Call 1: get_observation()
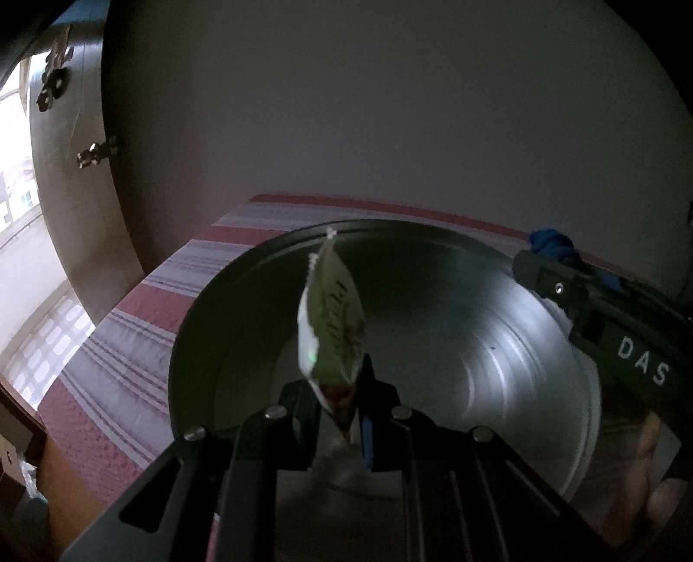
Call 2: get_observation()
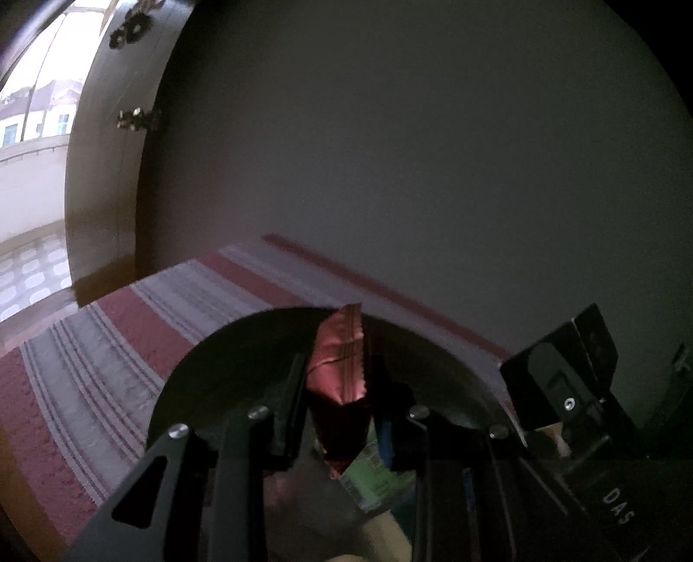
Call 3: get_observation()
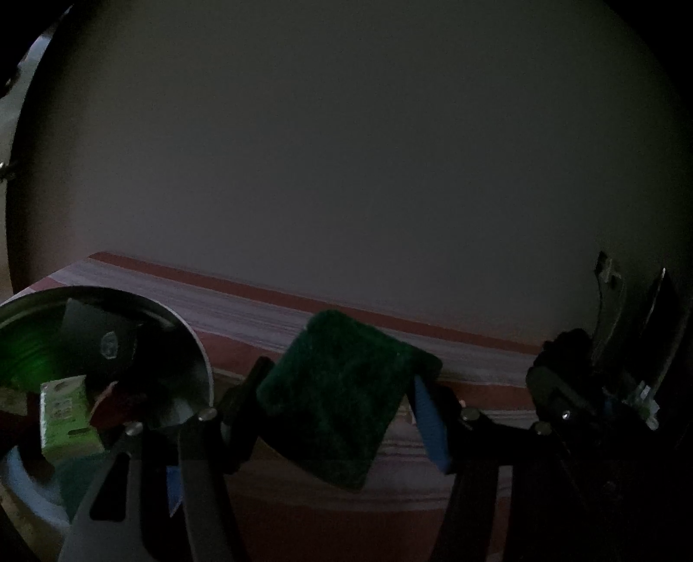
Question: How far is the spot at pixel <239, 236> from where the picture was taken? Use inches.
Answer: about 18.3 inches

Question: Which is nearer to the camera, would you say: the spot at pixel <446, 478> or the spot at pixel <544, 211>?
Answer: the spot at pixel <446, 478>

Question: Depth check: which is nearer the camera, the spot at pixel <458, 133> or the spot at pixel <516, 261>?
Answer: the spot at pixel <458, 133>

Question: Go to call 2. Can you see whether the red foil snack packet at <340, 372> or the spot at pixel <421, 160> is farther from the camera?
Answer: the spot at pixel <421, 160>

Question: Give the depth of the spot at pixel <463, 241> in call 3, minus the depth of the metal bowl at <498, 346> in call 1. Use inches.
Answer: 11.3 inches

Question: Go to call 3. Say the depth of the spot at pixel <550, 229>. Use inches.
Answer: about 18.2 inches

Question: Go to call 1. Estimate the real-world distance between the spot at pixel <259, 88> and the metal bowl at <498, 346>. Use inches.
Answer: about 23.7 inches

